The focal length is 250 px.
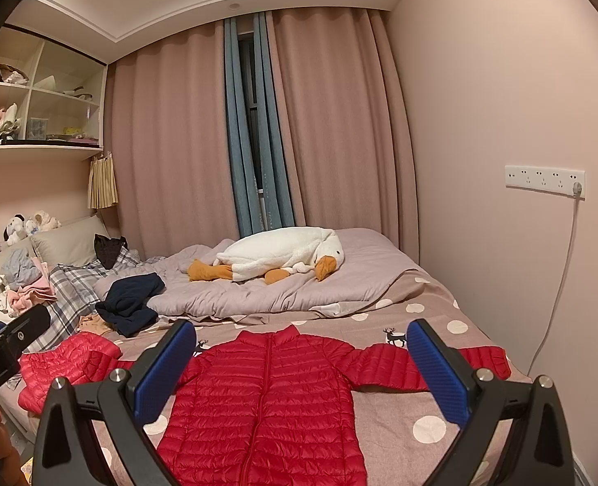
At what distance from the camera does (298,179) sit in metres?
1.582

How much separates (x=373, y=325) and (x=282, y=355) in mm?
292

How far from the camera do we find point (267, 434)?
0.347 meters

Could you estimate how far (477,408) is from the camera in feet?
0.171

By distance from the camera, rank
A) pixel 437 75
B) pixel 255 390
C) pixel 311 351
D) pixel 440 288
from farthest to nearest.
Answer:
pixel 437 75, pixel 440 288, pixel 311 351, pixel 255 390

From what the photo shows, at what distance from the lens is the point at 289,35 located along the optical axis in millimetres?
1322

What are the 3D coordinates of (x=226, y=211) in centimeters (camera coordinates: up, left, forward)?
(21.3, 48.8, 164.0)

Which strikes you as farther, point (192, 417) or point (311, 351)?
point (311, 351)

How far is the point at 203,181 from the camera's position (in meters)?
1.604

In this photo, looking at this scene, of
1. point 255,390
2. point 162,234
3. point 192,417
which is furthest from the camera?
point 162,234

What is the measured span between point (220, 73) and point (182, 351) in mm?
1862

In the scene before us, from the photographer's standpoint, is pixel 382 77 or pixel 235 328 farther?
pixel 382 77

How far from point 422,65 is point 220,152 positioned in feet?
4.666

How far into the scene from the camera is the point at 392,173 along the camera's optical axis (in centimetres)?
156.4

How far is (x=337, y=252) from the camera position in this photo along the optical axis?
43.55 inches

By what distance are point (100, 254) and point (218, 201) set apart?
2.951 ft

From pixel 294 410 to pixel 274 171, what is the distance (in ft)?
4.599

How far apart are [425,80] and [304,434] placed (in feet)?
5.584

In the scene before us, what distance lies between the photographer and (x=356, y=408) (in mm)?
430

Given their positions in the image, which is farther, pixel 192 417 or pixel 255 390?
pixel 255 390

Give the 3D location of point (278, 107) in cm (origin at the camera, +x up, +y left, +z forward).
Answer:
(87.1, 13.2, 145.4)

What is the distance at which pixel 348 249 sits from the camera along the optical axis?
127.9 cm

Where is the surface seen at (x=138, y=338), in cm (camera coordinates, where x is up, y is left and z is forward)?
(-35.3, 60.2, 75.2)
